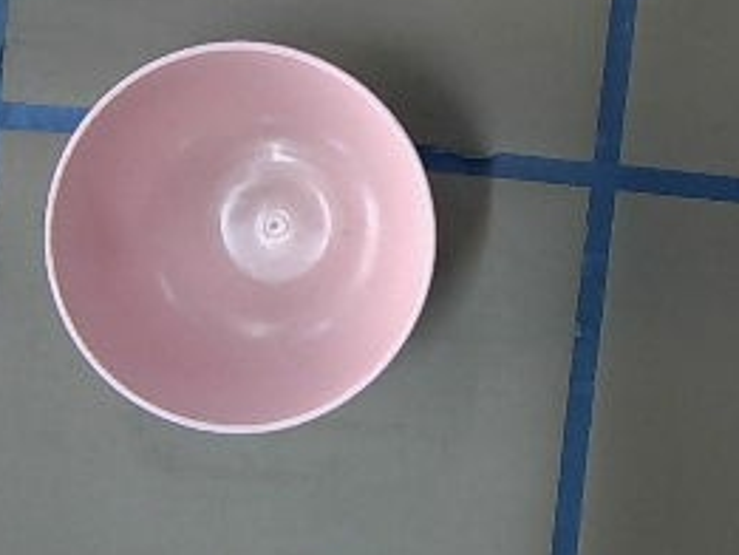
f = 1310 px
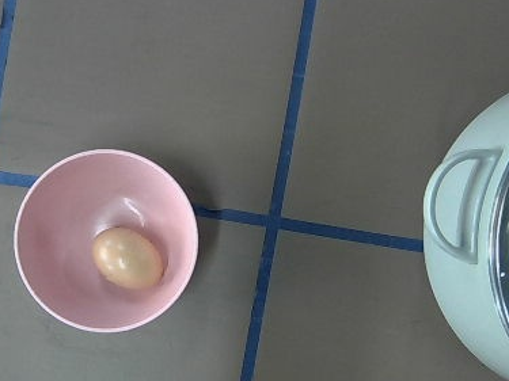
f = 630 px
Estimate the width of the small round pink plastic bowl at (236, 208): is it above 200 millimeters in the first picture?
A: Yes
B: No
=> B
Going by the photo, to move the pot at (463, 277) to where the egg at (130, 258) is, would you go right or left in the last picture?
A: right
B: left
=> B
